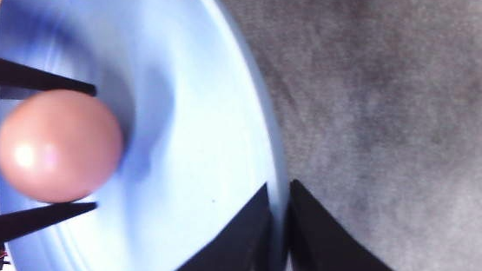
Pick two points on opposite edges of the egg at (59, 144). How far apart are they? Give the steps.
Real size ≈ 4.6 cm
Endpoints: (59, 89), (59, 201)
Size in the image = 201 − 89 = 112 px
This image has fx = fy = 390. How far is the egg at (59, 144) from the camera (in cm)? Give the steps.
Distance = focal length × real size / size in the image = 390 × 4.6 / 112 = 16.0 cm
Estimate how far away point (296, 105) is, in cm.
20.6
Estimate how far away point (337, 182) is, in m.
0.190
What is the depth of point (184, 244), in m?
0.156
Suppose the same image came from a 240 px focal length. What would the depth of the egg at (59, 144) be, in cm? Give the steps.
Distance = focal length × real size / size in the image = 240 × 4.6 / 112 = 9.9 cm
